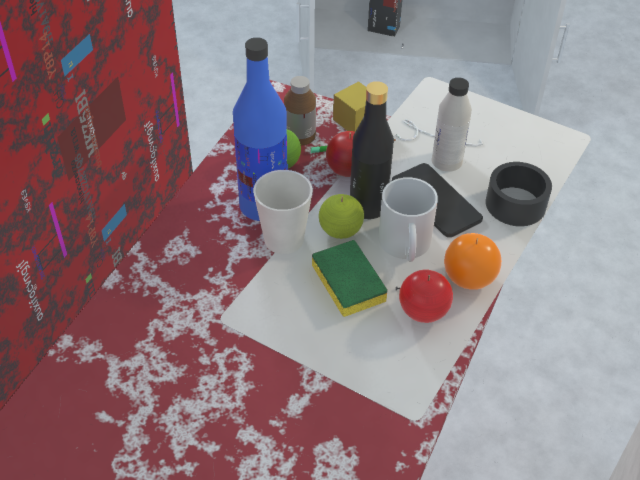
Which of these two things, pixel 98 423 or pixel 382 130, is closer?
pixel 98 423

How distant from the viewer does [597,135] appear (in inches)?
111.94

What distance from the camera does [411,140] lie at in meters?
1.539

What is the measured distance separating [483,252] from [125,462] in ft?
1.813

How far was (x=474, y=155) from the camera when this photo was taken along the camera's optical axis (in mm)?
1516

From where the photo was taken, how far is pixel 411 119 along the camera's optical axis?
1.576 metres

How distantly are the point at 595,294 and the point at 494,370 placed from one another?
384 mm

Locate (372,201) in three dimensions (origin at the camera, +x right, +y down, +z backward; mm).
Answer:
(79, -58, -1386)

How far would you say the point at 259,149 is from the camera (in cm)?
130.0

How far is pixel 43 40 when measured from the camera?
52.42 inches

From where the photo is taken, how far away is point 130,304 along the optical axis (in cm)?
129.7

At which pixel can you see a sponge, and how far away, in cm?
(349, 278), 130.0 cm

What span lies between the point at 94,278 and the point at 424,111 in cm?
67.7

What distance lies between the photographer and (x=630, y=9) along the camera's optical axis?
3311 millimetres

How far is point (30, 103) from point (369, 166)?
50.8 centimetres

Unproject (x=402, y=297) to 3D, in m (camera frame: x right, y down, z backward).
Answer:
(0.113, 0.079, -1.255)

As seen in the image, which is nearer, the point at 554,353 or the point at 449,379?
the point at 449,379

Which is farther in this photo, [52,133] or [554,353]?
[554,353]
